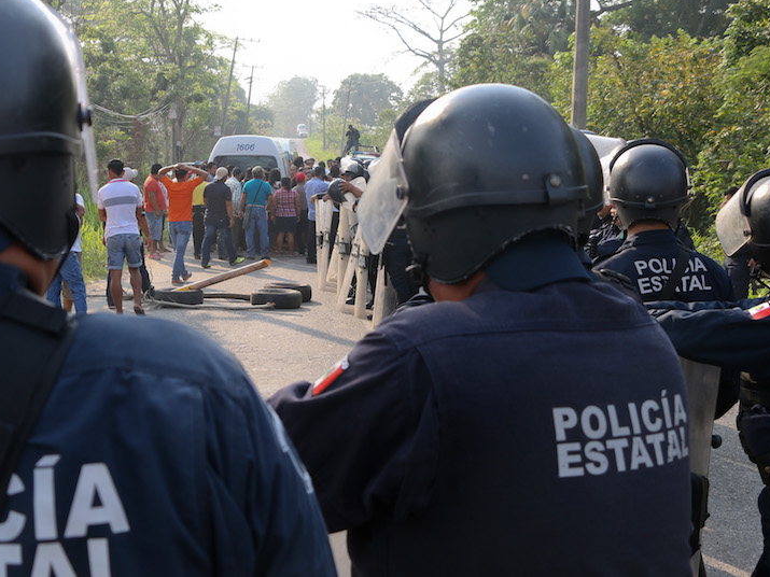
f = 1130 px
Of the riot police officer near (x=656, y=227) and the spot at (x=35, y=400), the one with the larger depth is the riot police officer near (x=656, y=227).
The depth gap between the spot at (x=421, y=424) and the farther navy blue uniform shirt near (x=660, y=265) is 1.6 meters.
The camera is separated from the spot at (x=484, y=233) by 2.4 meters.
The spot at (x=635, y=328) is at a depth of 2.3 meters.
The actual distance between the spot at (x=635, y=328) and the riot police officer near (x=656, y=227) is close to 1.7 meters.
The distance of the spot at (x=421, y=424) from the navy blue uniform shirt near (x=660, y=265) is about 1.9 meters.
